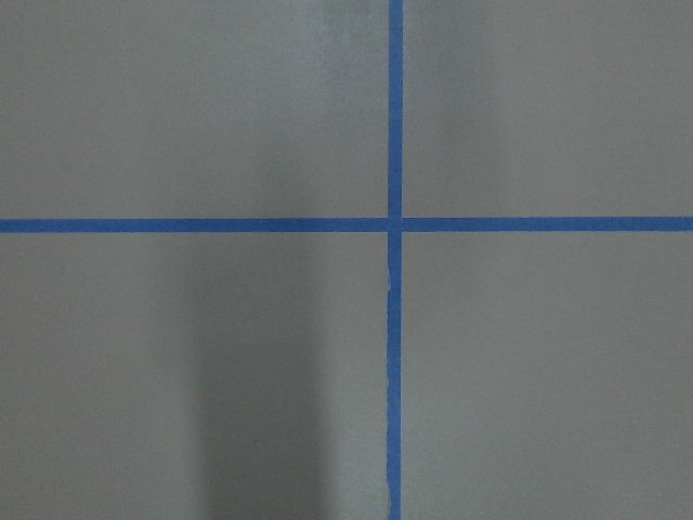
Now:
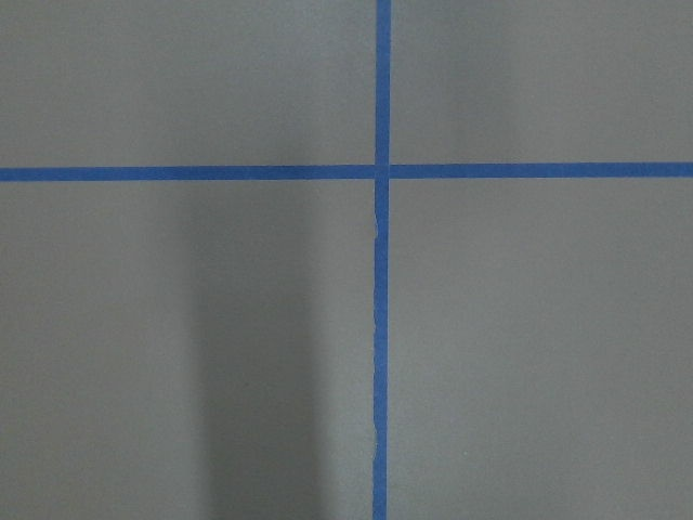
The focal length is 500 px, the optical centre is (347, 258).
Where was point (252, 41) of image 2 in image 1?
[266, 96]
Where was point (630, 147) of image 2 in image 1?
[638, 202]
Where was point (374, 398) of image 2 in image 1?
[387, 455]
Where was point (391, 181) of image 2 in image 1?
[404, 234]
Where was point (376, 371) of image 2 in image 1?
[389, 427]
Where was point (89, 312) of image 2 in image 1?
[92, 367]
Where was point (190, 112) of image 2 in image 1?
[201, 164]
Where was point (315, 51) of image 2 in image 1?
[328, 106]
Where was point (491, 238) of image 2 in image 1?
[504, 292]
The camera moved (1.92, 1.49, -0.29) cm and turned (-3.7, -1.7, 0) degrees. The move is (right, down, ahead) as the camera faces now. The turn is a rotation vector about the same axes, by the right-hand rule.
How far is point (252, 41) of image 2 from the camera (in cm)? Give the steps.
In image 1: (266, 96)
Lens distortion: small
With the camera's turn undone = (266, 96) rotated by (3.7, 1.7, 0) degrees = (279, 60)
Parallax in x = 279 - 252 = 27 px
Pixels from centre = 279 - 347 = -68 px
Depth = (focal length * move right - pixels from centre * move ahead) / parallax = (500 * 1.92 - (-68) * (-0.29)) / 27 = (960 - 19.72) / 27 = 940.28 / 27 = 34.8 cm
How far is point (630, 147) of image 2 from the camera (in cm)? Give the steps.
In image 1: (638, 202)
Lens distortion: small
With the camera's turn undone = (638, 202) rotated by (3.7, 1.7, 0) degrees = (661, 168)
Parallax in x = 661 - 630 = 31 px
Pixels from centre = 661 - 347 = 314 px
Depth = (focal length * move right - pixels from centre * move ahead) / parallax = (500 * 1.92 - 314 * (-0.29)) / 31 = (960 - (-91.06)) / 31 = 1051.06 / 31 = 33.9 cm
